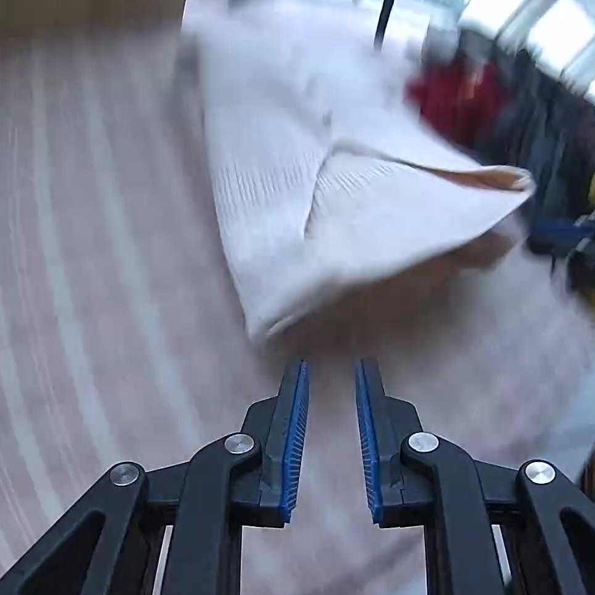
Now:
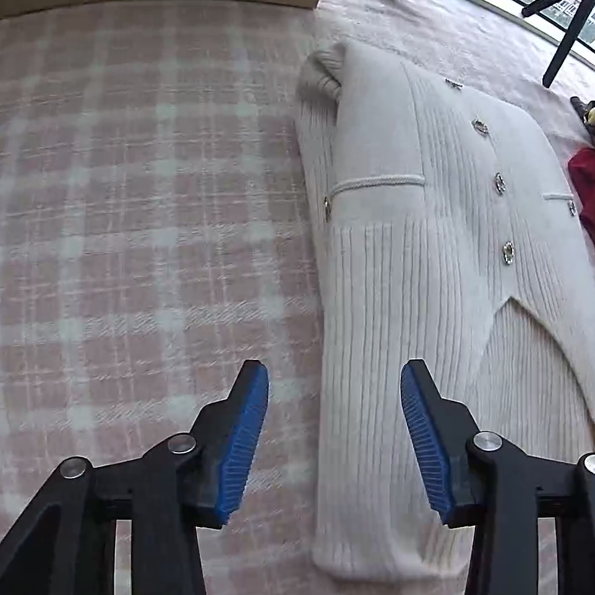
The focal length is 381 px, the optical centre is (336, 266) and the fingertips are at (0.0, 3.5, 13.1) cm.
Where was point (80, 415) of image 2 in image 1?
[90, 407]
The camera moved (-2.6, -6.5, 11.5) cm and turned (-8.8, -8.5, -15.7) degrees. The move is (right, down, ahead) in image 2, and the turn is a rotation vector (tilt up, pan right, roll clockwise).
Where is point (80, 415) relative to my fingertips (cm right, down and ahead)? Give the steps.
Same point in image 1: (90, 407)
Lens distortion: too large to triangulate
Estimated depth ≈ 12.9 cm
Right of the camera ≈ -11.2 cm
Down from the camera ≈ 6.5 cm
From the fingertips = (right, down, depth) - fingertips = (-11.2, 6.5, 12.9) - (0.0, 3.5, 13.1) = (-11.2, 3.0, -0.2) cm
Between the fingers? no
